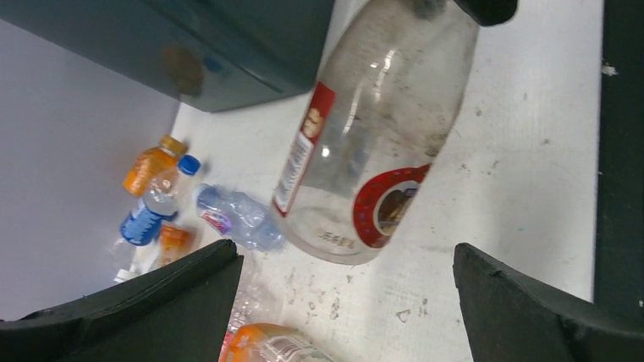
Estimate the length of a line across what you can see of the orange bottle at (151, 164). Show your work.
Physical size ≈ 11.8 cm
Edges: (125, 188), (179, 141)
Apparent size = √((179 - 125)² + (188 - 141)²) = 72 px
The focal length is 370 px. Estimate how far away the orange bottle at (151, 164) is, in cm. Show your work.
Depth = focal length · physical size / apparent size = 370 · 11.8 / 72 = 60.6 cm
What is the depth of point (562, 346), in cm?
6.8
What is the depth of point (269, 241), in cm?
45.5
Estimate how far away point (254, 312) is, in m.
0.446
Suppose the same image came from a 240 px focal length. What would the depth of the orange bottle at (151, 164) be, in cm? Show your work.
Depth = focal length · physical size / apparent size = 240 · 11.8 / 72 = 39.3 cm
